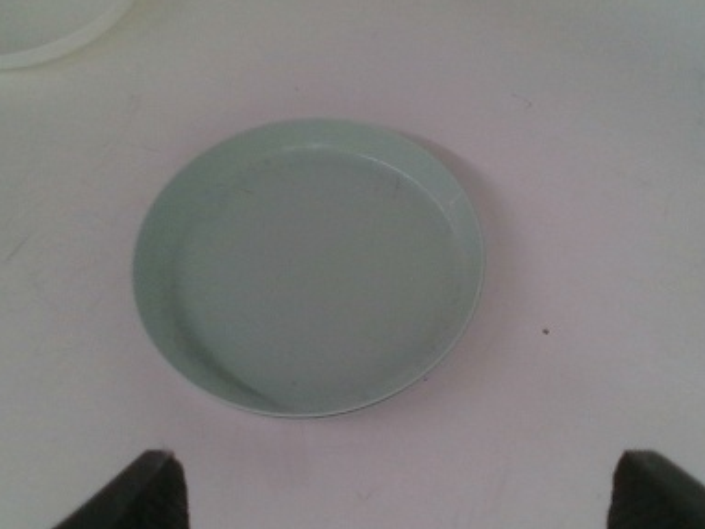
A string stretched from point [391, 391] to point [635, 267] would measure fifteen centimetres.
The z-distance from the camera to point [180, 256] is forty-five centimetres.
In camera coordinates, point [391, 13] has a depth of fifty-five centimetres.
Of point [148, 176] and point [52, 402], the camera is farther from point [148, 176].
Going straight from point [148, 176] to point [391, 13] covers nineteen centimetres.
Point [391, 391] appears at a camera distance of thirty-nine centimetres.
